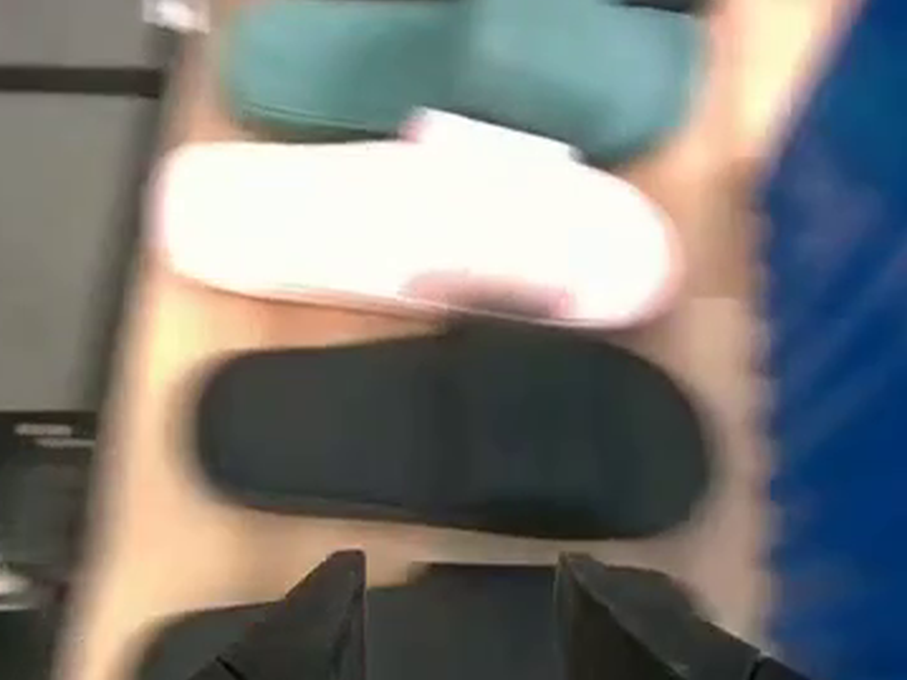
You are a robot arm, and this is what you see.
In the real world, the longest dimension of the black rubber slide located at (511, 428) is about two hundred thirty-one millimetres.
Side to side, the width of the black rubber slide located at (511, 428) is about ninety-two millimetres.
From the dark green slide located at (562, 66) to the black rubber slide located at (511, 428) it is one hundred ninety-four millimetres.
In this image, the depth of the dark green slide located at (562, 66) is roughly four hundred fourteen millimetres.
